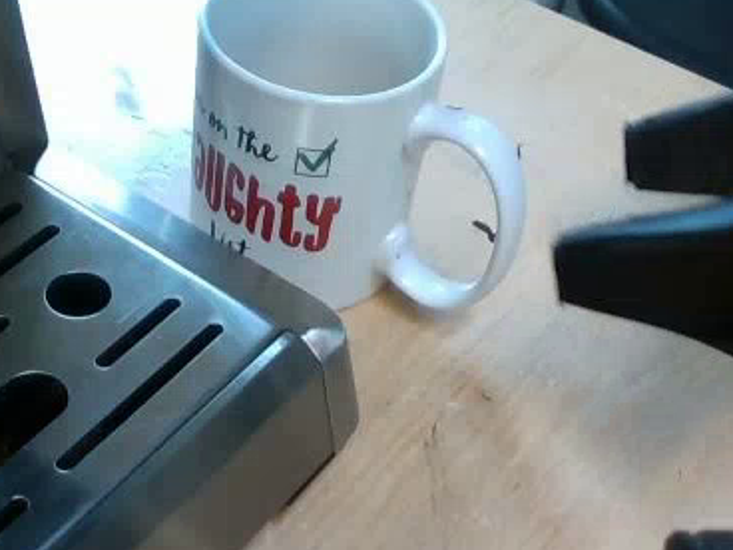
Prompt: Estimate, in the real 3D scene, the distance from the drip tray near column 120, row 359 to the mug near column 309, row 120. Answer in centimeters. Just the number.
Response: 9.5

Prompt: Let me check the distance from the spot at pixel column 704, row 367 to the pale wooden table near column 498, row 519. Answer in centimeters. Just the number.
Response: 10.9

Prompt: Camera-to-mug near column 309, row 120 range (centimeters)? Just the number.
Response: 36.9

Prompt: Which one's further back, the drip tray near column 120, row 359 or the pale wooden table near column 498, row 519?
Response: pale wooden table

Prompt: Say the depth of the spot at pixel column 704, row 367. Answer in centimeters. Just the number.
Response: 44.3

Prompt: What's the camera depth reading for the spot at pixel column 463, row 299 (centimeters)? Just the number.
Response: 42.4

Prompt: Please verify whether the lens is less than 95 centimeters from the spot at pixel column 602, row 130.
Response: Yes

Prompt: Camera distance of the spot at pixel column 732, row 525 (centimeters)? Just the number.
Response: 39.2

